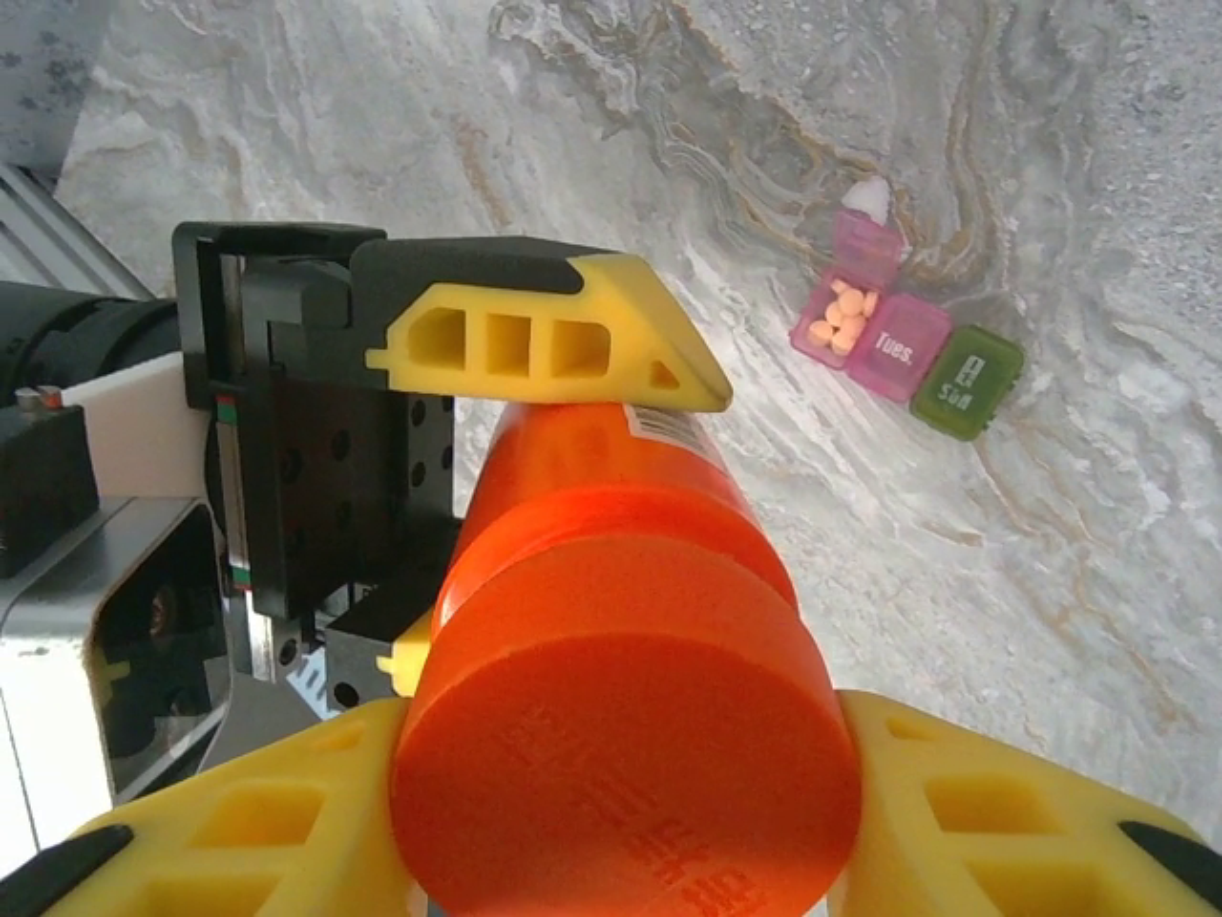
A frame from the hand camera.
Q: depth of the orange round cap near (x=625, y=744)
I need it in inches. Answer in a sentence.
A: The orange round cap near (x=625, y=744) appears at a camera distance of 2.7 inches.
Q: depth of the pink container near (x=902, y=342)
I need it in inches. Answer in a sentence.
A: The pink container near (x=902, y=342) appears at a camera distance of 11.8 inches.
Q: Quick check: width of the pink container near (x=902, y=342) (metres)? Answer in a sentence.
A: From the image, the width of the pink container near (x=902, y=342) is estimated at 0.030 metres.
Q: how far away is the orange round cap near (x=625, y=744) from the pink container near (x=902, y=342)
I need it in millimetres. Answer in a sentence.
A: As the crow flies, the pink container near (x=902, y=342) to the orange round cap near (x=625, y=744) is 270 millimetres.
